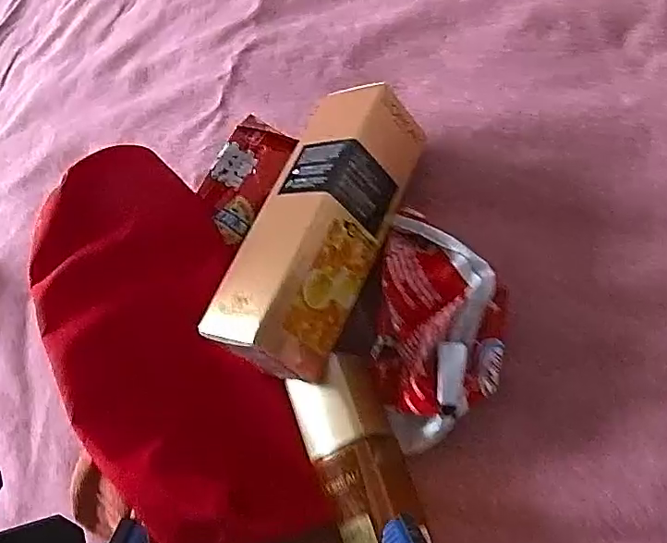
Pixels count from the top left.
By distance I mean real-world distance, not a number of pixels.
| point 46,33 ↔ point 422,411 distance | 44.9 cm |
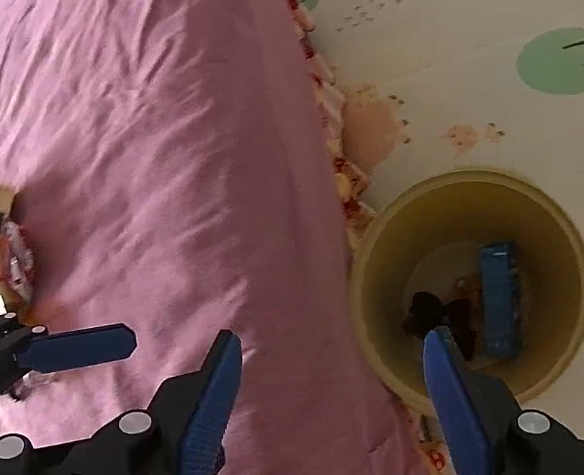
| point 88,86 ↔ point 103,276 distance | 21.7 cm |
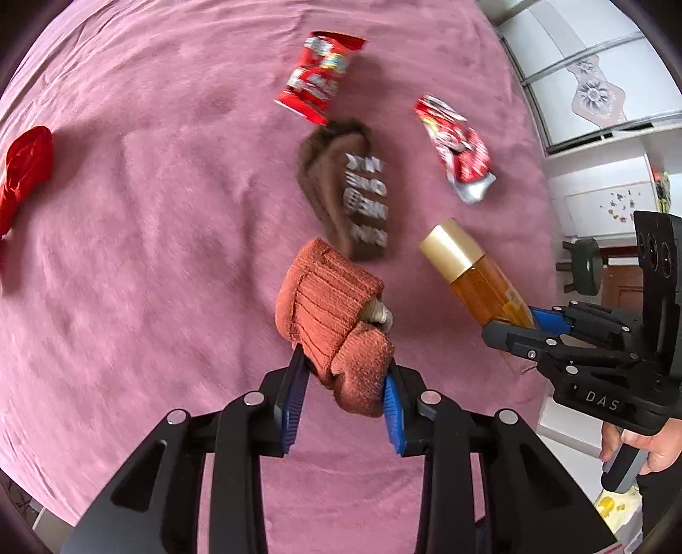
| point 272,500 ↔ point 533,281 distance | 33.4 cm |
